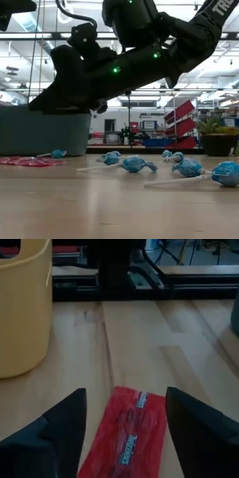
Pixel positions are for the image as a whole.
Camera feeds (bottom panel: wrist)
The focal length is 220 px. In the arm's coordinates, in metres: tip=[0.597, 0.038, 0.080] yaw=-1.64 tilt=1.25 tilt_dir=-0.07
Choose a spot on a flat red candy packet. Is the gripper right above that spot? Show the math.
Flat red candy packet: at (129, 431)
Spot straight below the gripper: (116, 469)
Error right in the image ≈ 0.013 m
Error up in the image ≈ 0.031 m
Image right, in the arm's axes = (cos(yaw), sin(yaw)) = (cos(-1.64), sin(-1.64)) = (-0.069, -0.998)
Image up, in the arm's axes = (-sin(yaw), cos(yaw)) = (0.998, -0.069)
Move = error right · image right + error up · image up = 0.013 · (-0.069, -0.998) + 0.031 · (0.998, -0.069) = (0.030, -0.015) m
New position = tip + move = (0.597, 0.038) + (0.030, -0.015) = (0.627, 0.023) m
Length of the move = √(0.030² + (-0.015)²) = 0.034 m
Lined up (within 0.02 m)? 0.034 ≥ 0.02, so no
